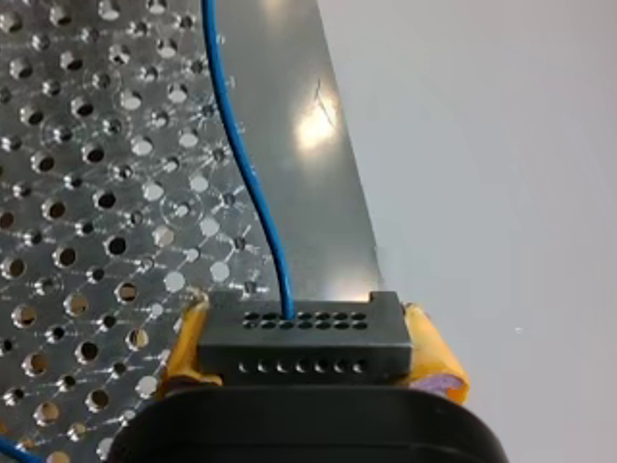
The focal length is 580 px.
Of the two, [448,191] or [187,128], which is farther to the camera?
[448,191]

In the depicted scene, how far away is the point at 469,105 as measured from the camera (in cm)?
28.6

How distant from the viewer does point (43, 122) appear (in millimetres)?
239

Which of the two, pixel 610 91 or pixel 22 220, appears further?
pixel 610 91

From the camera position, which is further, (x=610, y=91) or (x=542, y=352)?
(x=610, y=91)

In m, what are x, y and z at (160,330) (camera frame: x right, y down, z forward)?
(-0.061, 0.041, 0.239)

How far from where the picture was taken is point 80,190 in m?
0.239

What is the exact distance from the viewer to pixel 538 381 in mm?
280

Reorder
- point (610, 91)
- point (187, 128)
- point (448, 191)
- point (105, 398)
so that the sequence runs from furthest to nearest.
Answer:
point (610, 91)
point (448, 191)
point (187, 128)
point (105, 398)

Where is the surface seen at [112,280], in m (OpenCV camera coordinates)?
(-0.081, 0.020, 0.238)

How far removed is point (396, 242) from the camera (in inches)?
10.68

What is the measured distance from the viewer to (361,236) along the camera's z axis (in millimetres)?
263

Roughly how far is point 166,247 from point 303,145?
0.249 ft

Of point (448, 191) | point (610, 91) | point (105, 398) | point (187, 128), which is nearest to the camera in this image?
point (105, 398)

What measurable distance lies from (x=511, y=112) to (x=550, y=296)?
0.092m

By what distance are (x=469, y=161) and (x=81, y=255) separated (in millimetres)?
182

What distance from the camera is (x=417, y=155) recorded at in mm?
278

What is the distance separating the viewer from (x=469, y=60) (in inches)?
11.36

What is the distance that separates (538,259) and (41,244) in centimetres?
22.6

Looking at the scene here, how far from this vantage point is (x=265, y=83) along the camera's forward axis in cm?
26.2

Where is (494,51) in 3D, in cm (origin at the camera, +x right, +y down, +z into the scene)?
(9.2, -8.9, 29.2)

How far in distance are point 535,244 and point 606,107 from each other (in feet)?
0.272

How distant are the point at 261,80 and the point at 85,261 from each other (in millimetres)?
109
